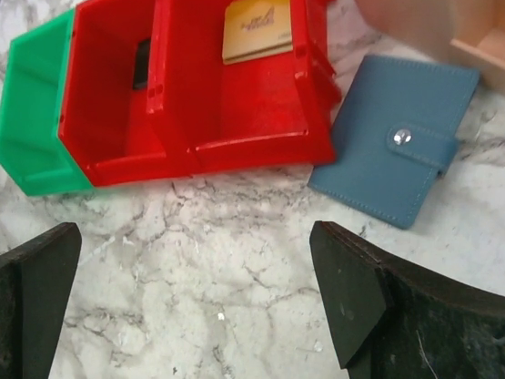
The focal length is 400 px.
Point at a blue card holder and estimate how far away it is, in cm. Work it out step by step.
Location: (408, 97)
Opposite edges: (363, 211), (427, 63)
Apparent span = √((427 - 363)² + (211 - 63)²) = 161 px
Actual span ≈ 10.3 cm
Depth = focal length · actual span / apparent span = 400 · 10.3 / 161 = 25.6 cm
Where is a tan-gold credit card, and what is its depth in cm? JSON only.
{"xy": [257, 15], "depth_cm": 34.4}
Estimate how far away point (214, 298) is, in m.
0.327
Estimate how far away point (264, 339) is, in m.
0.296
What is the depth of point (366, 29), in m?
0.300
